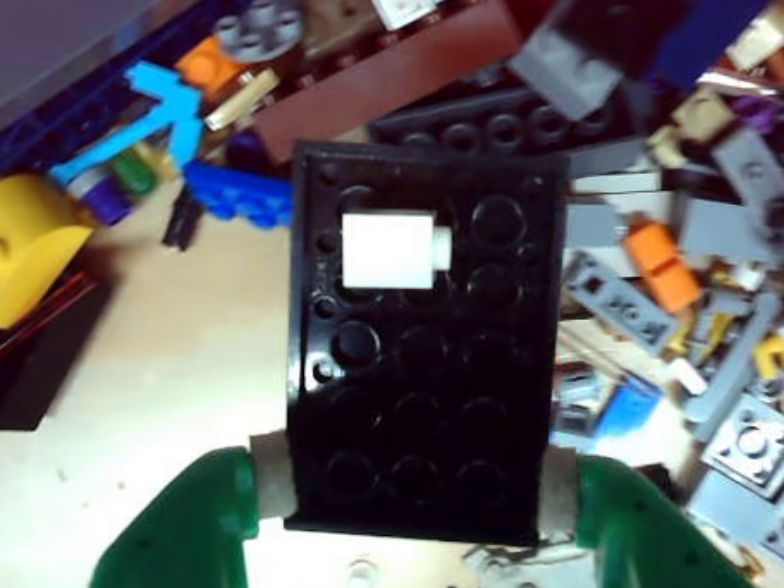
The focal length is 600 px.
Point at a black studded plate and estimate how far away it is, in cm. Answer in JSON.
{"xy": [416, 385], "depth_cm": 11.9}
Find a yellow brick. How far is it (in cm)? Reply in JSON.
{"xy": [19, 234], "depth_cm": 15.0}
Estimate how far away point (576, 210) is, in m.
0.158
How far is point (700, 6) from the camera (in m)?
0.140
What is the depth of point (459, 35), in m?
0.144
